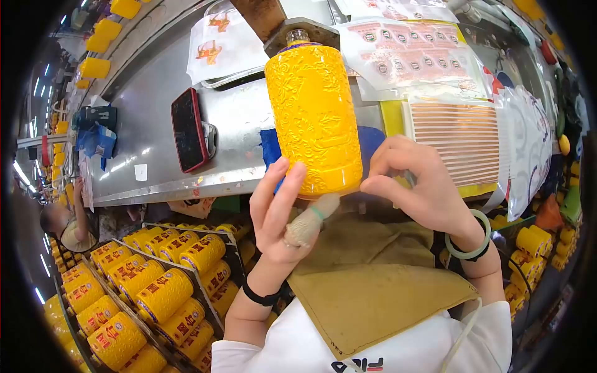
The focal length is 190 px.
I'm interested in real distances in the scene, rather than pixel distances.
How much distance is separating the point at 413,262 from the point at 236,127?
17.11 inches

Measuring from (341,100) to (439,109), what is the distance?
0.198m

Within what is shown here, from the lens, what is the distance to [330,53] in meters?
0.153

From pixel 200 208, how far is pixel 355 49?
2.291 feet

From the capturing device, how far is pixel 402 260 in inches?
12.76

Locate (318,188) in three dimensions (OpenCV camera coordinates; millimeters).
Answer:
(14, 8, 186)

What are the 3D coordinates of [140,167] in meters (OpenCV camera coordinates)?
(-0.451, -0.035, 0.381)

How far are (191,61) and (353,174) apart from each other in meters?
0.408

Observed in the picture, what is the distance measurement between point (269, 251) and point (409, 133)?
0.247 metres

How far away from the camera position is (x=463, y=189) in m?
0.251

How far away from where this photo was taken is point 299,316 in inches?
7.67

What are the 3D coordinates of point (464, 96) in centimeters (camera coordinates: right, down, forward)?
(28.2, -14.8, 22.4)

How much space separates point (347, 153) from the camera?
0.594 feet

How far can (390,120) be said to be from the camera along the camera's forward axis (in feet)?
0.877

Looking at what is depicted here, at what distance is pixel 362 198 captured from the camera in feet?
0.938

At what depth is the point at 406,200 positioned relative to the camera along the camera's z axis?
168 mm

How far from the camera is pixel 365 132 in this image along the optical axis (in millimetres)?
252
